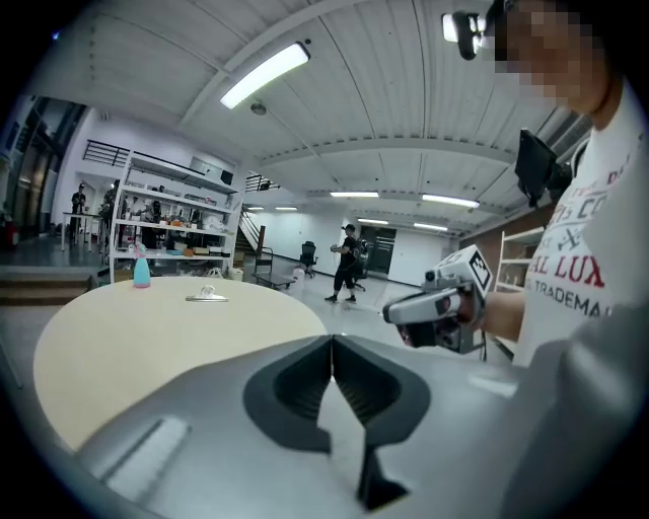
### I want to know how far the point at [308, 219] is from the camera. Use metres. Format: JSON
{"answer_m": 5.09}

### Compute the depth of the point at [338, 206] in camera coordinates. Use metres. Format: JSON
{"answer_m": 4.82}

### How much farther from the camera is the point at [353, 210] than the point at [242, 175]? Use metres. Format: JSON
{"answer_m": 2.33}

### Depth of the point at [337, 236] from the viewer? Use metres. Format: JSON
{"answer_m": 4.96}

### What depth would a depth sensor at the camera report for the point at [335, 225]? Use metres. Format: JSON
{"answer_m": 4.93}

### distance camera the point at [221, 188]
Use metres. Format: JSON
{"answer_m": 2.25}

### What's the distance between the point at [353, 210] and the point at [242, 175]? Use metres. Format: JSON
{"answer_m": 3.51}

